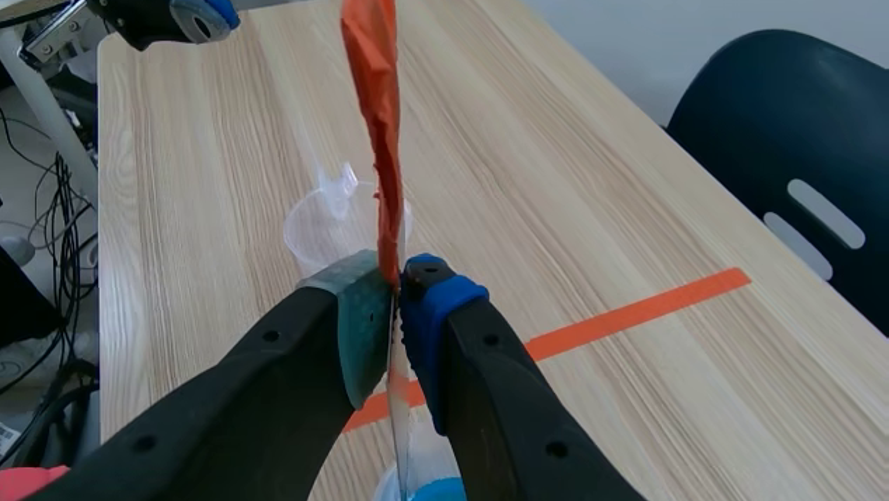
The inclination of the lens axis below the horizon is 49 degrees.
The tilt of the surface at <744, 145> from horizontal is 79 degrees.
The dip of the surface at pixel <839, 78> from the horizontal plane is 50 degrees.
